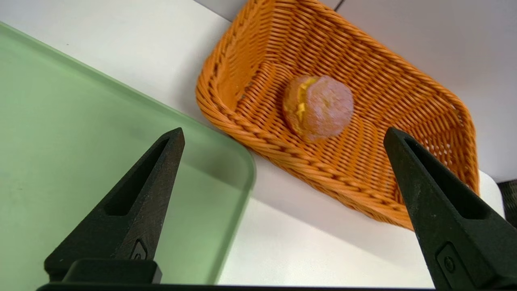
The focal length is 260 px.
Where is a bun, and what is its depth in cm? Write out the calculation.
Location: (318, 107)
Opposite edges: (282, 108), (354, 108)
Span in pixels = 354 - 282 = 72 px
Real span ≈ 7.3 cm
Depth = focal length × real span / span in pixels = 260 × 7.3 / 72 = 26.4 cm
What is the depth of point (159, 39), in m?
0.30
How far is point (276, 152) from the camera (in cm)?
19.6
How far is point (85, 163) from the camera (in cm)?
22.1
